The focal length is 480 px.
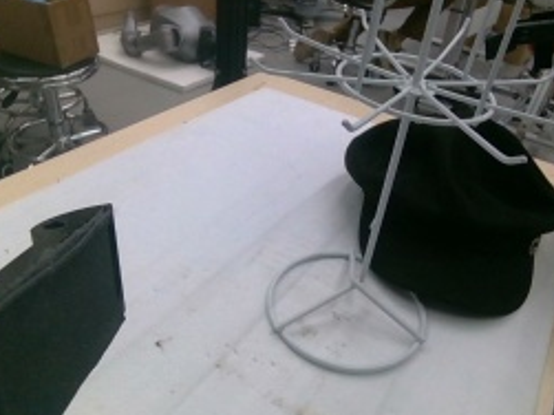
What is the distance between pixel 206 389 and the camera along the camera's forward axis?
341mm

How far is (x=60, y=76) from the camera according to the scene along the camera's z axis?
1.37m

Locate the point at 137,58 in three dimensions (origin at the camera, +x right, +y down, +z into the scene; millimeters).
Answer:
(-738, -794, 2568)

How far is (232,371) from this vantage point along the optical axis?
0.35 m

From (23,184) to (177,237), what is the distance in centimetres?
19.4

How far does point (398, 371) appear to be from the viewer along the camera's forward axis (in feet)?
1.20

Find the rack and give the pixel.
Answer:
(380, 201)

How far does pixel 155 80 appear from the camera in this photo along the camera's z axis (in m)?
2.37

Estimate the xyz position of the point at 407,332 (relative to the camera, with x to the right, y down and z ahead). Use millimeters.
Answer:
(109, 104, 396)

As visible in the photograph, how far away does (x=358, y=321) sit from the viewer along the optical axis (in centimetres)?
40.2

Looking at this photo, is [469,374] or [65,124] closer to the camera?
[469,374]

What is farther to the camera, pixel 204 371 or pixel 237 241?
pixel 237 241

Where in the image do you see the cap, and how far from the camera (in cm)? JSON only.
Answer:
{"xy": [457, 210], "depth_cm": 43.0}

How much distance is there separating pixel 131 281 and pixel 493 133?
396 millimetres

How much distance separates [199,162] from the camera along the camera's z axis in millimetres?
597

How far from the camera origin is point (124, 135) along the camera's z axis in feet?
2.09

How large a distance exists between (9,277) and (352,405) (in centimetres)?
31.3

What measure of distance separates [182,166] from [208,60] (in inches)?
83.20

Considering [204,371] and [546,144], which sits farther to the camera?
[546,144]
